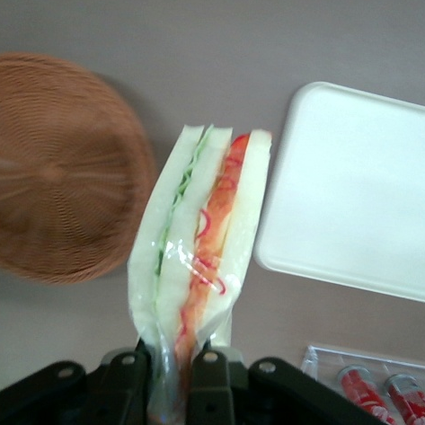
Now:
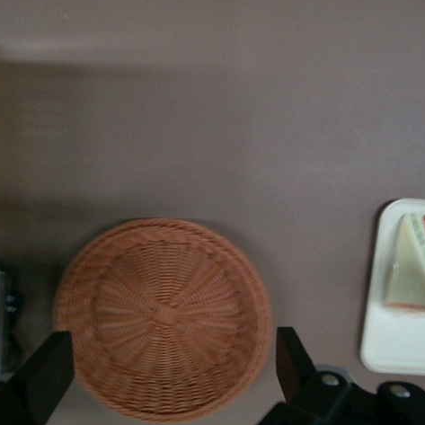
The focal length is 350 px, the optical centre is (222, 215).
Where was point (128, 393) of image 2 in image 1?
[10, 249]
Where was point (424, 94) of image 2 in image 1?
out of view
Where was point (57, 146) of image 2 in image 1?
out of view
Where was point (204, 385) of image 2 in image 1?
[87, 252]
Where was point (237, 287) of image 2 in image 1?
[128, 154]
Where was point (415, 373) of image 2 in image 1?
[309, 274]
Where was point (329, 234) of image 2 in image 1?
[238, 110]
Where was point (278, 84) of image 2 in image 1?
out of view
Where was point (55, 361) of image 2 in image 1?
on the gripper
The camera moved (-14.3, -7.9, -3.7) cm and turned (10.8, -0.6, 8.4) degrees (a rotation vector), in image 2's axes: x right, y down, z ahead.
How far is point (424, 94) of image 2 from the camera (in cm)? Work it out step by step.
Same point in image 1: out of view, so can't triangulate
Estimated depth ≈ 48.0 cm
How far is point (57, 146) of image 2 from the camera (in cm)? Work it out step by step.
Same point in image 1: out of view, so can't triangulate
Estimated depth ≈ 48.9 cm
